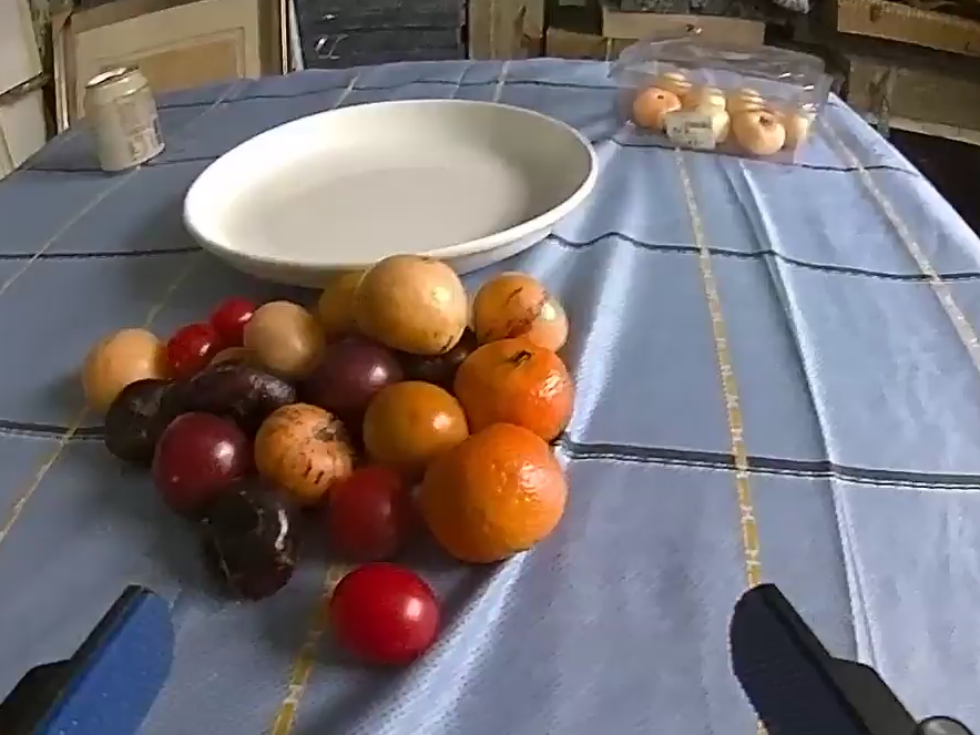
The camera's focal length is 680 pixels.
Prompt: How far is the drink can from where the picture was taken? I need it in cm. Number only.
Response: 51.7

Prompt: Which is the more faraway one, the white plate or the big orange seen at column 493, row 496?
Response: white plate

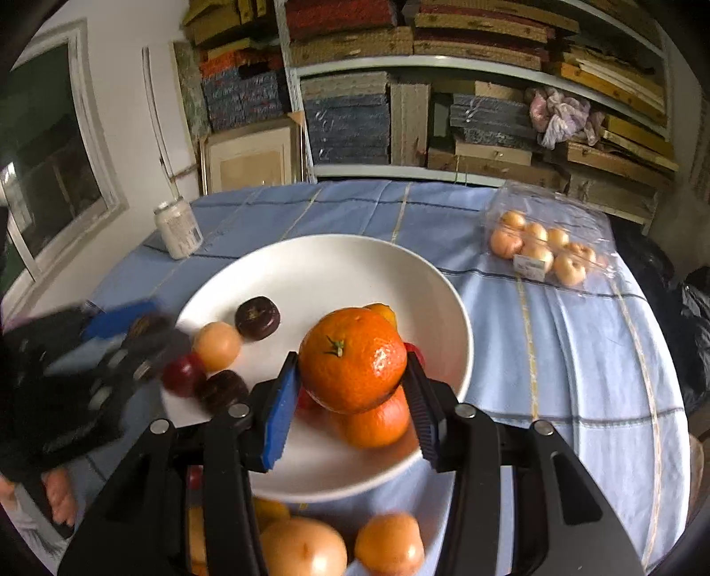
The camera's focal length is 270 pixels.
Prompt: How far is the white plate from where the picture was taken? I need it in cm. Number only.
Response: 28.6

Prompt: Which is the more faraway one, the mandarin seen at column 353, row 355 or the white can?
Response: white can

